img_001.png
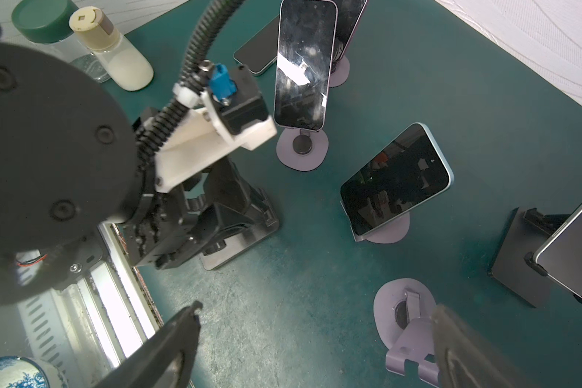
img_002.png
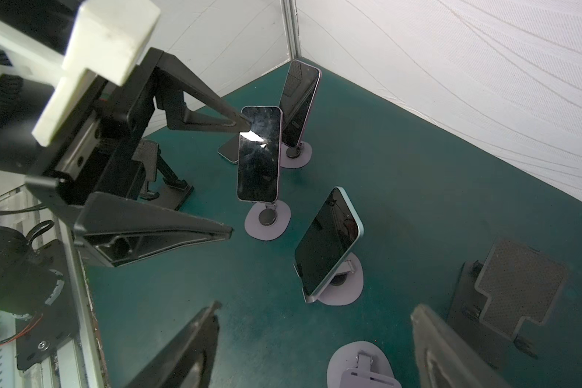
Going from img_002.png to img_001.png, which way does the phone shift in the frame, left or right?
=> right
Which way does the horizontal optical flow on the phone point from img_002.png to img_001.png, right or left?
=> right
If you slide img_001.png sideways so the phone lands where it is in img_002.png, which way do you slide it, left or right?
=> left
